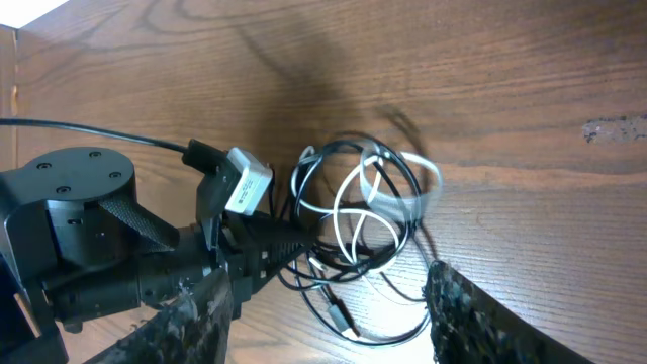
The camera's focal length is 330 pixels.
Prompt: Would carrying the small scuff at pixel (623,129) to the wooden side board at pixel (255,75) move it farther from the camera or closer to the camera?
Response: farther

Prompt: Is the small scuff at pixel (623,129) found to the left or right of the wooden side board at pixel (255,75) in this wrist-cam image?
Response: right

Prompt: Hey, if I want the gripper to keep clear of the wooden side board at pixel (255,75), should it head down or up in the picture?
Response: down

